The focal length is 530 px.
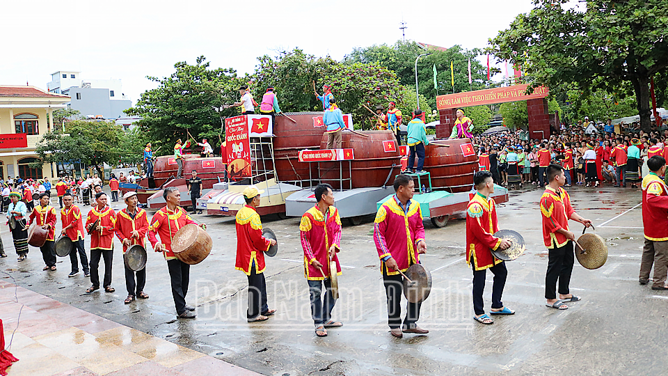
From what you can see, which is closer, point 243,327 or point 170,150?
point 243,327

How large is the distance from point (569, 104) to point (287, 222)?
1315 inches

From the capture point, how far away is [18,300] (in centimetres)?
886

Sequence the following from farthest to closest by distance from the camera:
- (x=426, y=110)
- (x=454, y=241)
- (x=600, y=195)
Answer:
(x=426, y=110)
(x=600, y=195)
(x=454, y=241)

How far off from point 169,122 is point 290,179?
18.0m

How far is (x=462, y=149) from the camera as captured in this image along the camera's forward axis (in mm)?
13195

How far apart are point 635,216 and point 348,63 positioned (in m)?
50.6

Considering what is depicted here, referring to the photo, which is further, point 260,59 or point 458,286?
point 260,59

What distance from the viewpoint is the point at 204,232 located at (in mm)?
7023

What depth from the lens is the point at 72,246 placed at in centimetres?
989

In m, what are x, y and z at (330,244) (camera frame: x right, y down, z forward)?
(-0.04, 0.63, 5.98)

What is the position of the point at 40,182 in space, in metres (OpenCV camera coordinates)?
(-18.96, -0.38, 34.50)

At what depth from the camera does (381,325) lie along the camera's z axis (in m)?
6.14

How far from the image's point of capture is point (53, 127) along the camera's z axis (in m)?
46.2

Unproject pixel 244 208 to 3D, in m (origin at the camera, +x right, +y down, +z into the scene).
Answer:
(-1.09, 0.25, 6.50)

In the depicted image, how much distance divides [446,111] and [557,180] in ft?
86.0

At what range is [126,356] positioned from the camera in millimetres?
5766

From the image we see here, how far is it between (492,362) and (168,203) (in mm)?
4520

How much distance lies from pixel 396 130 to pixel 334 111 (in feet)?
8.72

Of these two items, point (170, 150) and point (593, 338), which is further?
point (170, 150)

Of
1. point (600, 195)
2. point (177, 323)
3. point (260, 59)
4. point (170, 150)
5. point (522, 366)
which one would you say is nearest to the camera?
point (522, 366)

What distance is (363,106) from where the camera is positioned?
2673cm

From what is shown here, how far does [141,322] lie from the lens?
280 inches
